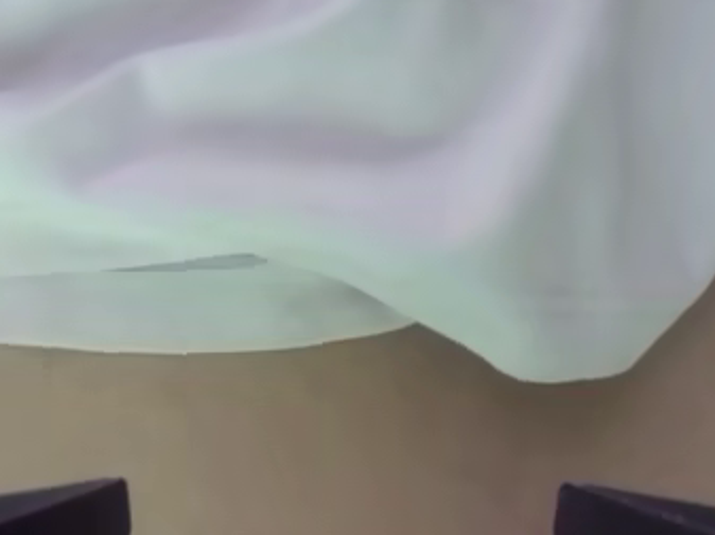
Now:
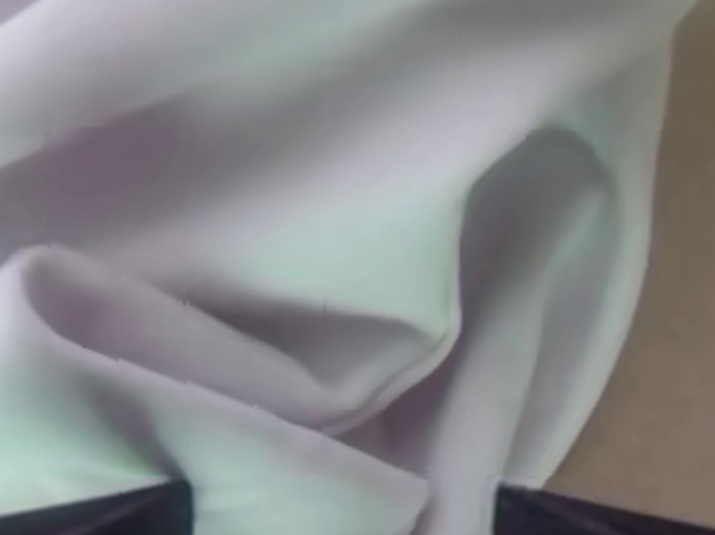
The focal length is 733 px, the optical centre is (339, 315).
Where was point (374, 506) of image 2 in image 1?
out of view
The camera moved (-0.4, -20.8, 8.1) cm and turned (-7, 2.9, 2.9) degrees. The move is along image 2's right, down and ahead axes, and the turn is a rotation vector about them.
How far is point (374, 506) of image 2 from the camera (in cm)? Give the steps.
In image 1: out of view, so can't triangulate
Depth ~ 11.9 cm
